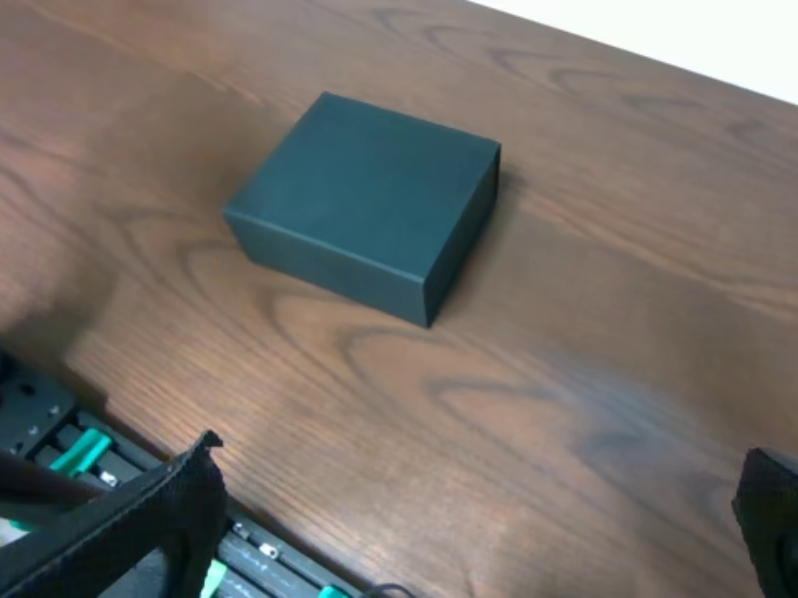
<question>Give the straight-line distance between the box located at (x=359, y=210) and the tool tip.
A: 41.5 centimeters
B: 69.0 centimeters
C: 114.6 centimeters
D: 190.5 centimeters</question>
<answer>A: 41.5 centimeters</answer>
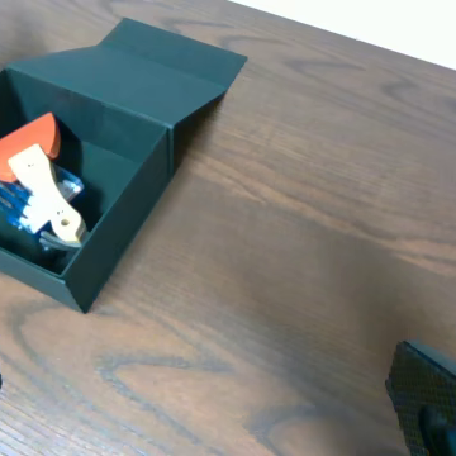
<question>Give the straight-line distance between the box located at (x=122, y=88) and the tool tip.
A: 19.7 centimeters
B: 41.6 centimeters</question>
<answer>B: 41.6 centimeters</answer>
